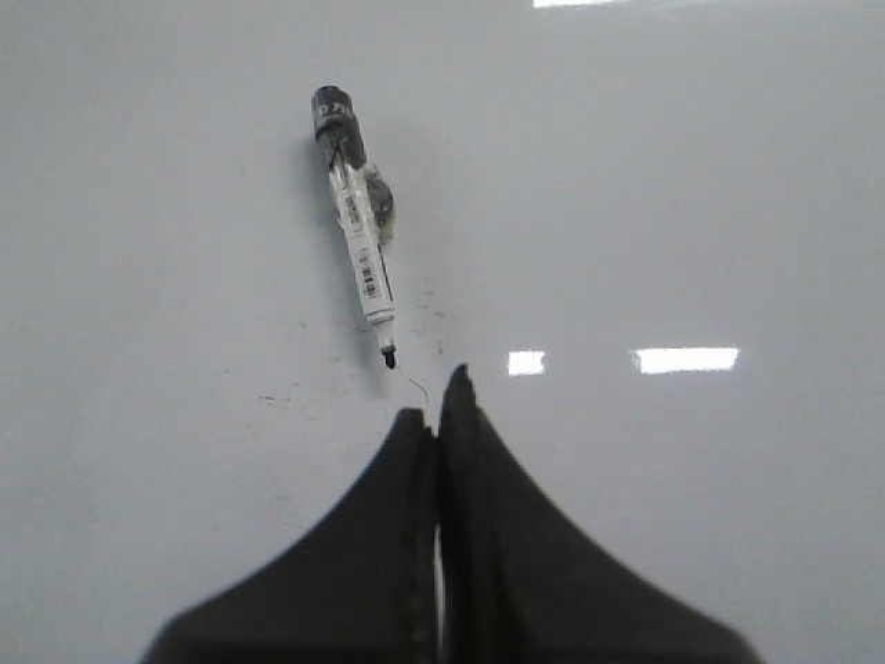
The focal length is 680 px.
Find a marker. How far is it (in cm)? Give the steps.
Pixel: (364, 199)
Endpoints: (331, 86), (393, 314)
Size in pixels = √((393 − 331)² + (314 − 86)²) = 236 px
Physical size ≈ 11.5 cm
Depth = focal length × physical size / size in pixels = 680 × 11.5 / 236 = 33.1 cm
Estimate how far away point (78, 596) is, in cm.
31.8
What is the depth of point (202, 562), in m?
0.320
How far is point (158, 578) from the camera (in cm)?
31.9
